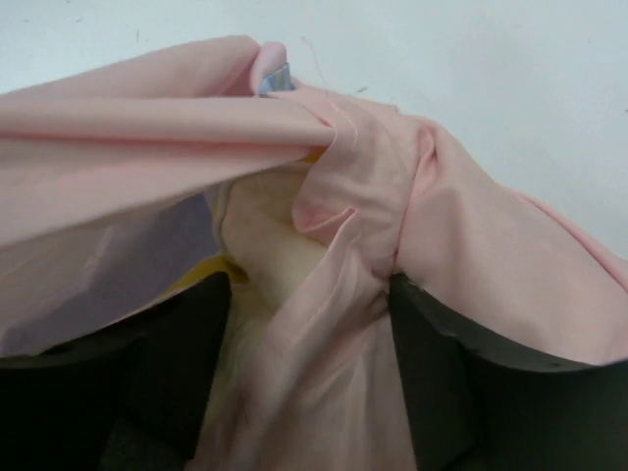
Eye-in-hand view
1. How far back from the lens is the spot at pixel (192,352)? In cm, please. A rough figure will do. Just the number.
11
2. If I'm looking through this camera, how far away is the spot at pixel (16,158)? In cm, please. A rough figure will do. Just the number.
10
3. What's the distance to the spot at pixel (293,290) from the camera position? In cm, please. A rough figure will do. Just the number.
13
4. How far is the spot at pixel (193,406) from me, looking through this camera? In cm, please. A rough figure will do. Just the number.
11
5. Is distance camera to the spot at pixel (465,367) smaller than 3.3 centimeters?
No
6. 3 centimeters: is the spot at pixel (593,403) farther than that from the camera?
Yes
